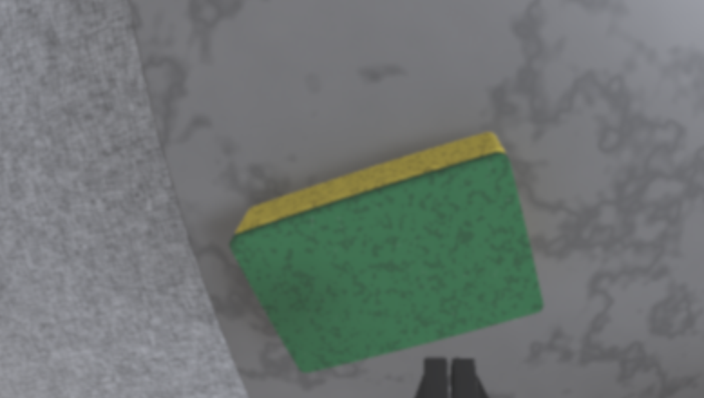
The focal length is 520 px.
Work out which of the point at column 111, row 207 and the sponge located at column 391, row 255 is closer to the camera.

the sponge located at column 391, row 255

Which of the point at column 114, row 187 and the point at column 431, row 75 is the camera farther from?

the point at column 114, row 187

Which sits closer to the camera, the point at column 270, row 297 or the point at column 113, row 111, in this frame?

the point at column 270, row 297

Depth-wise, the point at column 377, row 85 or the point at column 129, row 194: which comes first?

the point at column 377, row 85

